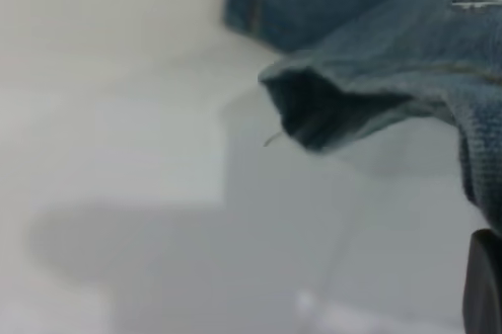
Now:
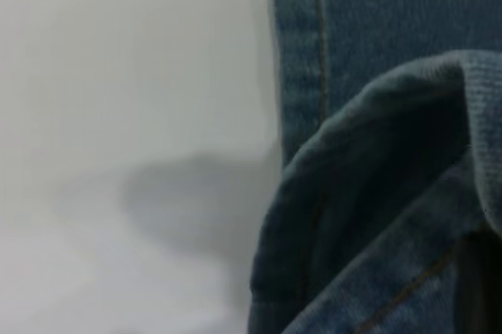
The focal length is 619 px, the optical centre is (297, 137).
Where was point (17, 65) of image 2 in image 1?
out of view
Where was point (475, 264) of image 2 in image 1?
on the gripper
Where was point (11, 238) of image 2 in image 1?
out of view
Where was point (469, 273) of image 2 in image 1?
on the gripper
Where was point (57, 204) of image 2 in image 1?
out of view
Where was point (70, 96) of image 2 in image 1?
out of view
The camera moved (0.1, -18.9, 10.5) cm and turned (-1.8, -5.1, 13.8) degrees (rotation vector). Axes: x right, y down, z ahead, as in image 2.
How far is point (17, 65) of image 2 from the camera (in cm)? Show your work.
In image 1: out of view, so can't triangulate
Depth by eye ≈ 23.1 cm
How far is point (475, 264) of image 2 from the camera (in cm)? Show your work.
In image 1: it moves with the camera, so can't triangulate
Depth by eye ≈ 11.1 cm
